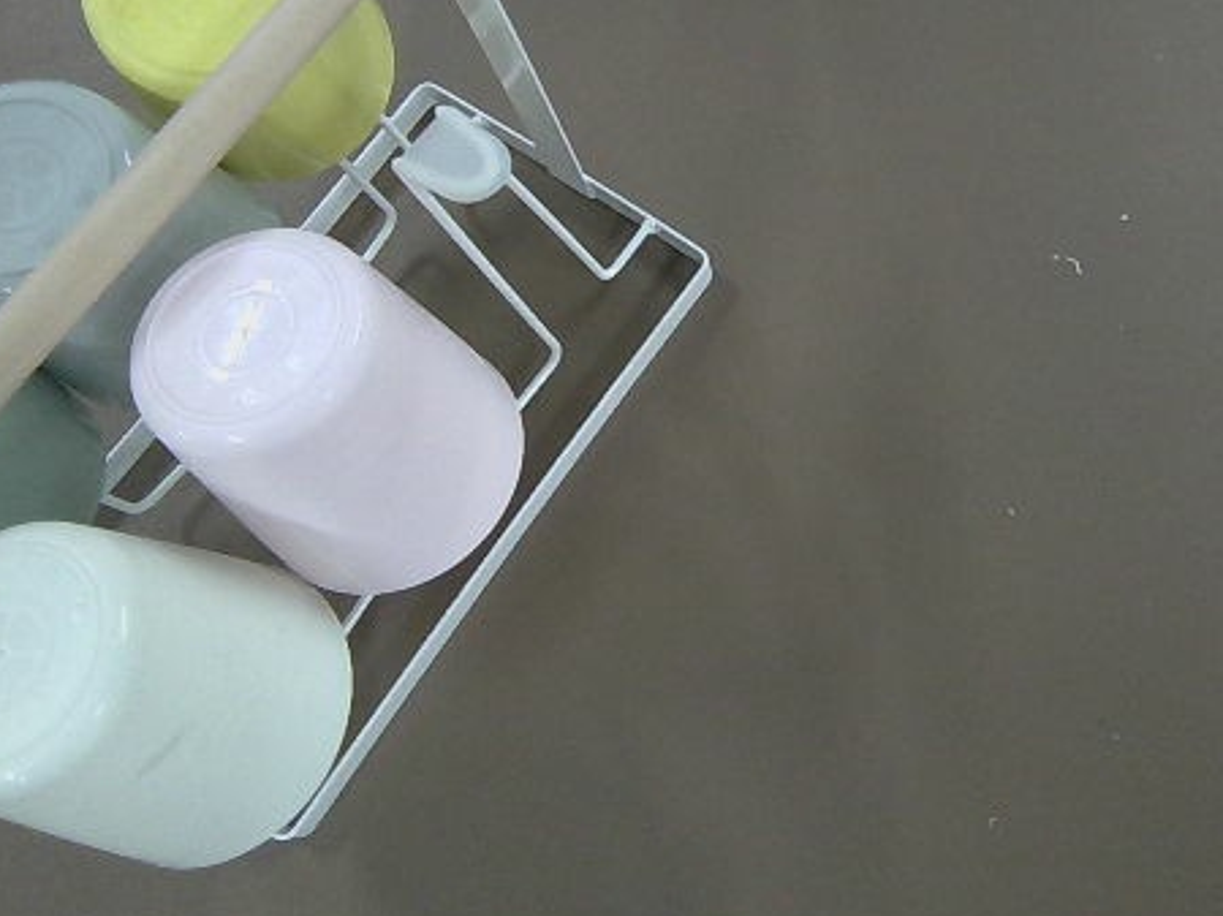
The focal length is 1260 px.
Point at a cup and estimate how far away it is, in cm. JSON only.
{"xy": [308, 390], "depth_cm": 27.1}
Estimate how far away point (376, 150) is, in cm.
45.7
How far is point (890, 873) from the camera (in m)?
0.382
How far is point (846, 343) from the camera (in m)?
0.438
